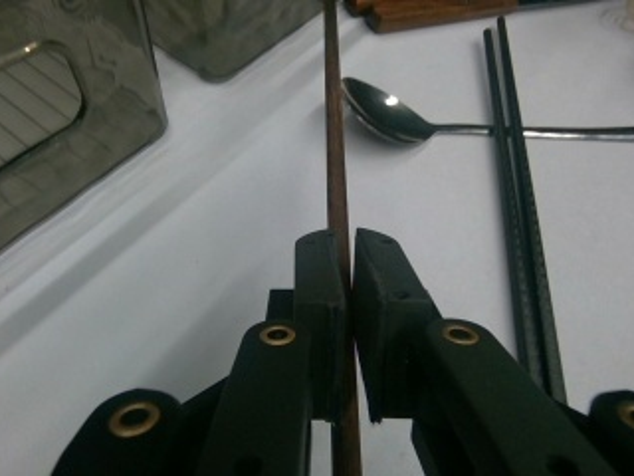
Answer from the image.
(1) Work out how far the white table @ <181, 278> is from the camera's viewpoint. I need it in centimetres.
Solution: Maybe 15.5 centimetres.
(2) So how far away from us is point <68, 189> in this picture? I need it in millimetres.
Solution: The camera is 159 millimetres from point <68, 189>.
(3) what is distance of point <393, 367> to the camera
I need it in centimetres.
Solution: Maybe 8.0 centimetres.
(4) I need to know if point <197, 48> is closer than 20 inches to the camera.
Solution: yes
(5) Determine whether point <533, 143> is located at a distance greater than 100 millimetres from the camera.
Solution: yes
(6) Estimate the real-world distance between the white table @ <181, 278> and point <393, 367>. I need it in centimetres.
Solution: It's about 9.9 centimetres.
